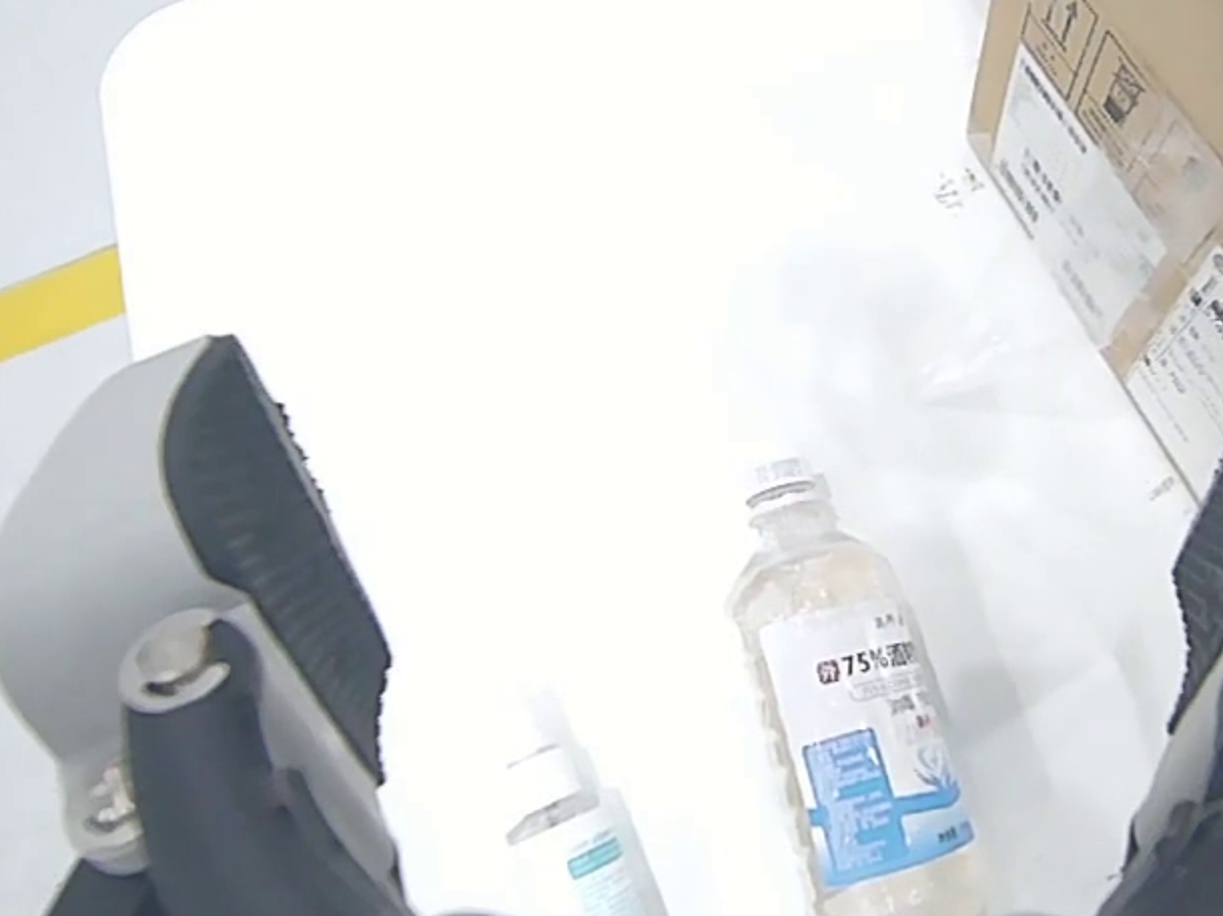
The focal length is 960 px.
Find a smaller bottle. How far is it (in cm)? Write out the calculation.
Pixel: (574, 848)
Opposite edges: (517, 873), (630, 831)
Apparent size = sqrt((630 - 517)^2 + (873 - 831)^2) = 121 px
True size: about 4.4 cm
Depth = focal length * true size / apparent size = 960 * 4.4 / 121 = 34.9 cm
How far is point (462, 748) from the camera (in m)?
0.401
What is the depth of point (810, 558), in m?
0.363
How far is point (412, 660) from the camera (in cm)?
41.4
